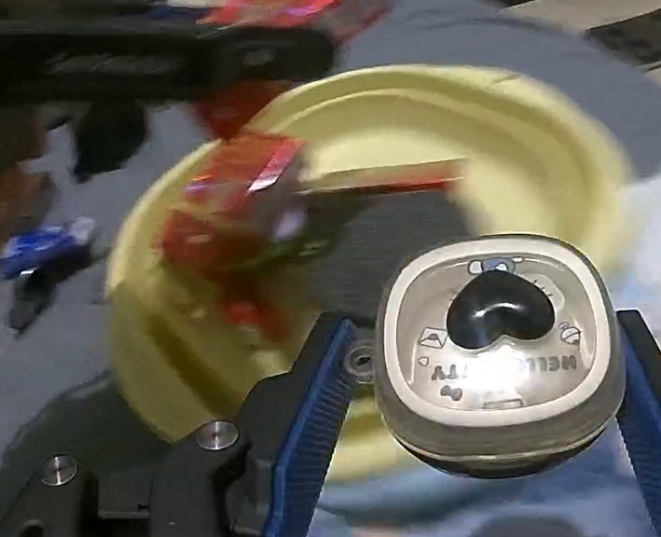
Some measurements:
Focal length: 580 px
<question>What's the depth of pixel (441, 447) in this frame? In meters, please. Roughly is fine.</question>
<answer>Roughly 0.10 meters</answer>
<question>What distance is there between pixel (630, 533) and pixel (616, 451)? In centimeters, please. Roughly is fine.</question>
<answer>Roughly 4 centimeters</answer>
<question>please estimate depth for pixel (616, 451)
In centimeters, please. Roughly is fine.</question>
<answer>Roughly 22 centimeters</answer>
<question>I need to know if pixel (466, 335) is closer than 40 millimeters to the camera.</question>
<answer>No</answer>
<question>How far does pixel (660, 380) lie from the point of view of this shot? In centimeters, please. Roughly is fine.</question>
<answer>Roughly 9 centimeters</answer>
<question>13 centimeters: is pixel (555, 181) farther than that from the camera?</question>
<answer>Yes</answer>
